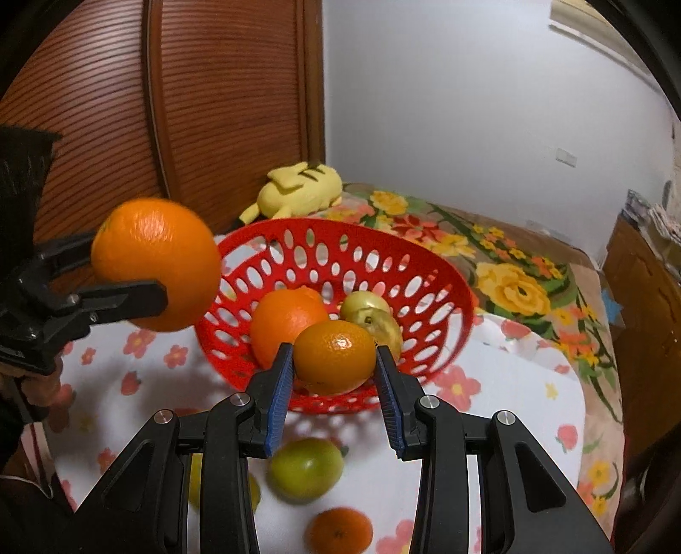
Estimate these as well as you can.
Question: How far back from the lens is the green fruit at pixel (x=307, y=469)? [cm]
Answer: 14.6 cm

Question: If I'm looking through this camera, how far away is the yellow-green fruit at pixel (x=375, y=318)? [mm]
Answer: 220 mm

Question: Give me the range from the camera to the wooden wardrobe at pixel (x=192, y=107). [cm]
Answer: 61.1 cm

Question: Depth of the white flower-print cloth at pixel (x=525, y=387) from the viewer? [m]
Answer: 0.222 m

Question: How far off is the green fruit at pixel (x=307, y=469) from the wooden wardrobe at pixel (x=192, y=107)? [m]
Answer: 0.938 m

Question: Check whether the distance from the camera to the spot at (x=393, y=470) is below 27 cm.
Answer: yep

